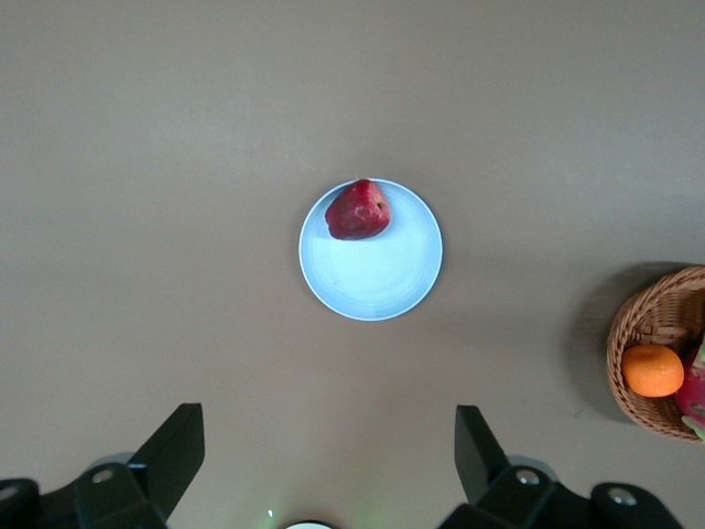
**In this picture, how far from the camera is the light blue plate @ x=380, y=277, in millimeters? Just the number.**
617

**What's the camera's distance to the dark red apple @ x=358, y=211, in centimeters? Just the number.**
52.9

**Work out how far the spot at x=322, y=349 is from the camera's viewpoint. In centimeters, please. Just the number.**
64.6

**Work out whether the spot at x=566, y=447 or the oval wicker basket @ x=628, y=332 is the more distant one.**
spot at x=566, y=447

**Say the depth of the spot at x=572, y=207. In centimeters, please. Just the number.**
59.1

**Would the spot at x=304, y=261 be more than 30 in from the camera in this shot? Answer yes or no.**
no

